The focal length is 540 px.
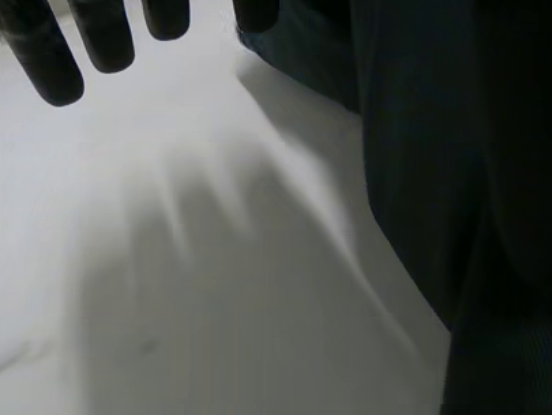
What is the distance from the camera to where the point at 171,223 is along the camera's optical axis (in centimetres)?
21.9

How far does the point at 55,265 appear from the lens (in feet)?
0.71

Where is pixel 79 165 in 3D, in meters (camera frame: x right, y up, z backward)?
(-0.107, 0.023, -0.288)

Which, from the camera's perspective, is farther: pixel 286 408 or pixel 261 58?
pixel 261 58

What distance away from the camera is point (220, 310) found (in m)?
0.17

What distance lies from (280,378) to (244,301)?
34 mm

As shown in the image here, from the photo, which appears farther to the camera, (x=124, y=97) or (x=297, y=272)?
(x=124, y=97)

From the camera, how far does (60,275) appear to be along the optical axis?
209 millimetres

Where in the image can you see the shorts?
(536, 153)

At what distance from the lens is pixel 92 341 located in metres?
0.17

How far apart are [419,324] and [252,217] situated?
82mm

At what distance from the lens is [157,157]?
27.1cm

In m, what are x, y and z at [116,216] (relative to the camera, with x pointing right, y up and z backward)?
(-0.071, -0.004, -0.235)

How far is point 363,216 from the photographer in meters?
0.19

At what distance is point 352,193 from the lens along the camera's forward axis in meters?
0.20

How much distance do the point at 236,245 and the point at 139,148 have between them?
11.6 centimetres

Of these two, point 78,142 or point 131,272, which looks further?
point 78,142
